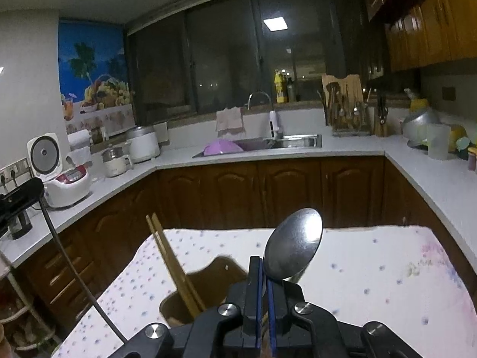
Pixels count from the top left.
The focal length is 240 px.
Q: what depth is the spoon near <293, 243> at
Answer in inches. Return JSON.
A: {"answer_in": 4.0}
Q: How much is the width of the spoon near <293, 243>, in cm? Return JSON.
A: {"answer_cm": 3.7}
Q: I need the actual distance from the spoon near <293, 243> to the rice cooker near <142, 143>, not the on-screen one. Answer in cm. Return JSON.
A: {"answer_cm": 180.6}
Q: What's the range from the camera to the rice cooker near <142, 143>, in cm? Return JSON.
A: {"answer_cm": 159.0}
